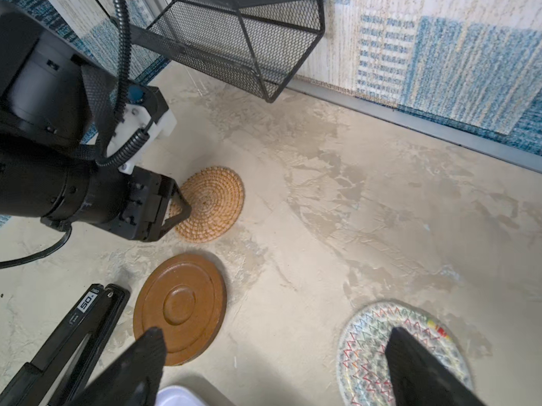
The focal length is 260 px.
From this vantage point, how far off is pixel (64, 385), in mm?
It's roughly 289 mm from the lens.
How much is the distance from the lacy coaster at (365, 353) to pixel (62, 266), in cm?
Around 40.5 cm.
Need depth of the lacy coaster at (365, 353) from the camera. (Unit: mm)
It's 234 mm away.
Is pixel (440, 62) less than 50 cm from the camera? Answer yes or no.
yes
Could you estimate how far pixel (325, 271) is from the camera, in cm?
Maybe 28.0 cm.
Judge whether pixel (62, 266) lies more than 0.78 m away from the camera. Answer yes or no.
no
